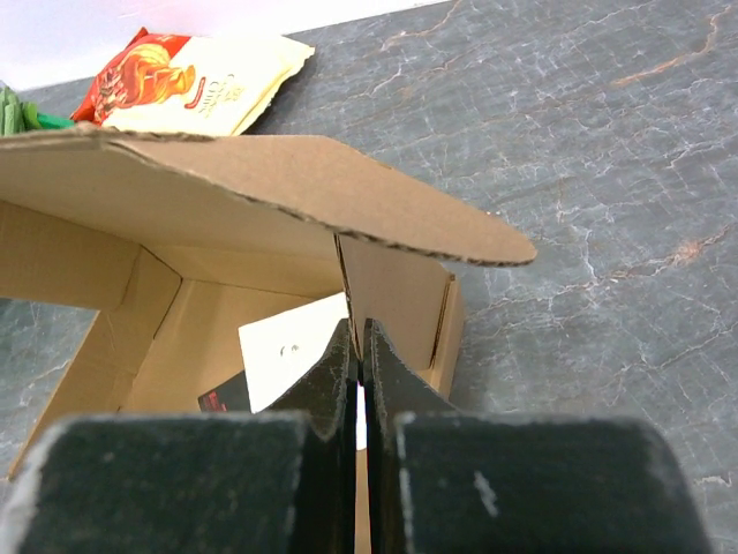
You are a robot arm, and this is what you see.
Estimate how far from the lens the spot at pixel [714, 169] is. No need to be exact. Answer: 32 centimetres
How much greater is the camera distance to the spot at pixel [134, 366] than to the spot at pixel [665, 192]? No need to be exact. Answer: 5 centimetres
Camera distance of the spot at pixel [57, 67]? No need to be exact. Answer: 68 centimetres
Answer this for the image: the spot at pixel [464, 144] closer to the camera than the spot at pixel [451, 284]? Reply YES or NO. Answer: NO
